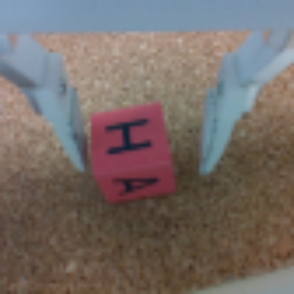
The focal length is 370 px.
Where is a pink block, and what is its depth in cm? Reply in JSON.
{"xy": [131, 159], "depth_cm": 16.0}
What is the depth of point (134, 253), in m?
0.173
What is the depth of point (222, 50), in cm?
23.1
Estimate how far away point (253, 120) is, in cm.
20.3
